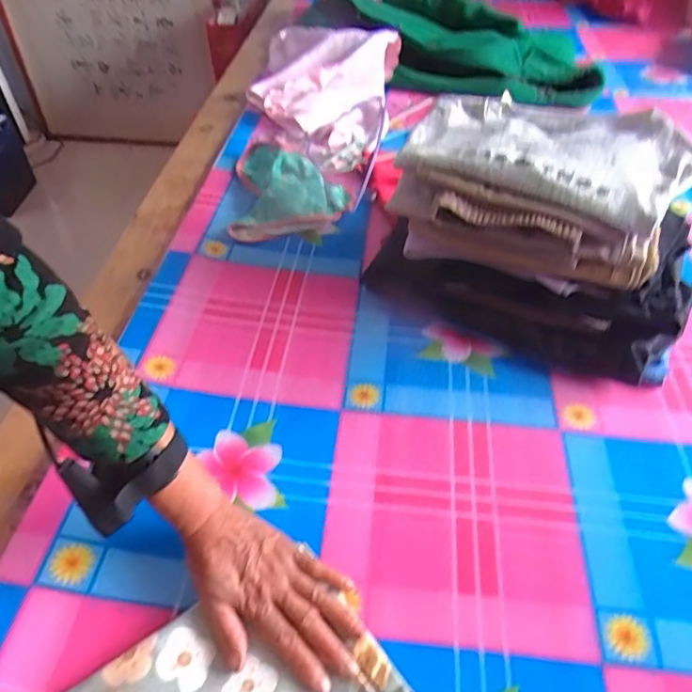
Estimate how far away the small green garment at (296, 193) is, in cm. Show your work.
Opposite edges: (228, 227), (334, 227)
Actual span ≈ 17.8 cm
Span in the image = 334 - 228 = 106 px
Focal length ≈ 570 px
Distance = focal length · actual span / span in the image = 570 · 17.8 / 106 = 95.7 cm
